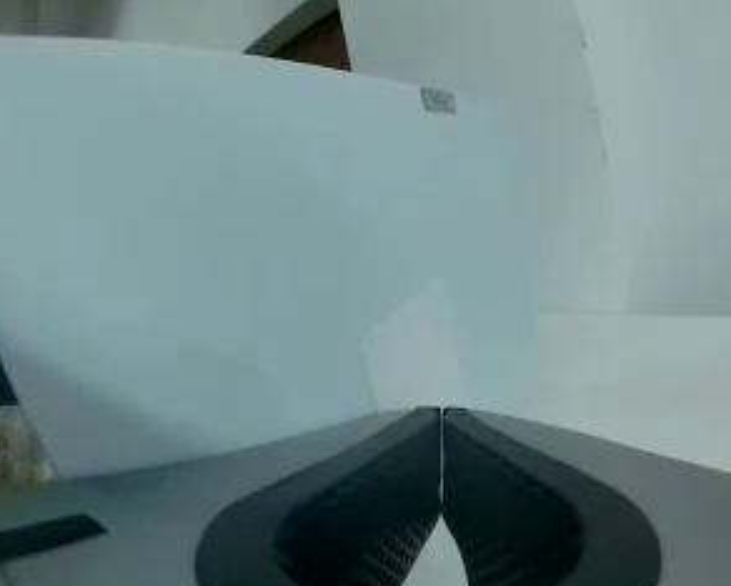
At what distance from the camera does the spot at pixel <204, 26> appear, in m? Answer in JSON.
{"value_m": 1.055}
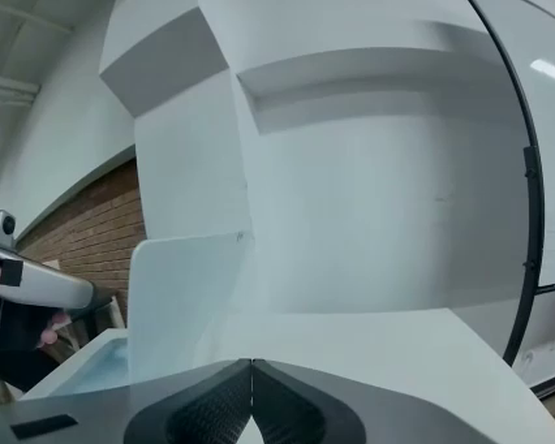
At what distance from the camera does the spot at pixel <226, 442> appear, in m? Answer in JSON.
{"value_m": 0.056}
